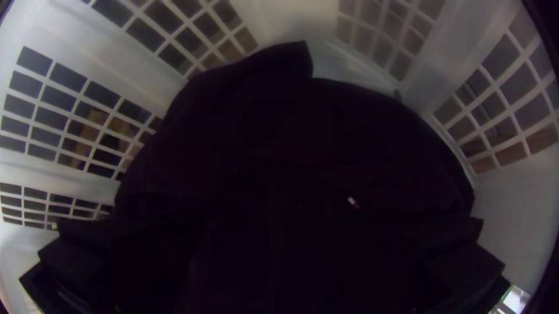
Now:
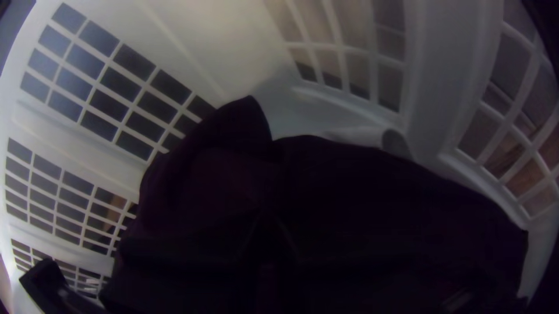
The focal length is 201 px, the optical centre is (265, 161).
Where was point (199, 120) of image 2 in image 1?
[240, 46]
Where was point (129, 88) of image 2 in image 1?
[190, 5]
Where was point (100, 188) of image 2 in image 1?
[127, 100]
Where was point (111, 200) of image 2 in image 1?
[137, 114]
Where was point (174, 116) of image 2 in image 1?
[221, 39]
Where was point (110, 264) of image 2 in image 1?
[114, 189]
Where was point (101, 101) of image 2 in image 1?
[155, 10]
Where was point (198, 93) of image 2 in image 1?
[247, 25]
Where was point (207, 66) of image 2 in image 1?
[263, 5]
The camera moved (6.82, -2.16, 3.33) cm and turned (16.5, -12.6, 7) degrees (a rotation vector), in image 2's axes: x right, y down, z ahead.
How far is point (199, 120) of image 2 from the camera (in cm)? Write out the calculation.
Same point in image 1: (240, 46)
Lens distortion: too large to triangulate
Depth: about 17.7 cm
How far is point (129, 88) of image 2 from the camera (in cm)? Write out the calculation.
Same point in image 1: (190, 5)
Lens distortion: too large to triangulate
Depth: about 13.1 cm
